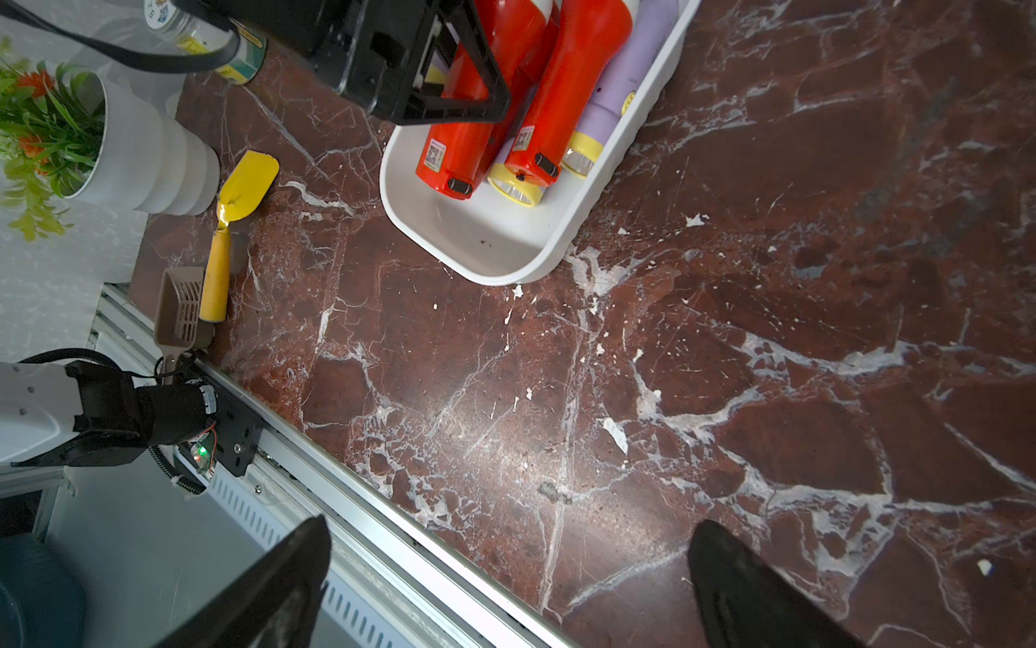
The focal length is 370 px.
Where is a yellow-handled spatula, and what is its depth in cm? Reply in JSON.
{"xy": [253, 174], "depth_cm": 43.1}
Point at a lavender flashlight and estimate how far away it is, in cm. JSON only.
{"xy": [620, 79], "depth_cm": 25.3}
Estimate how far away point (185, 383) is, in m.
0.45
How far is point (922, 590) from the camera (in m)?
0.21
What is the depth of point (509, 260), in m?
0.32
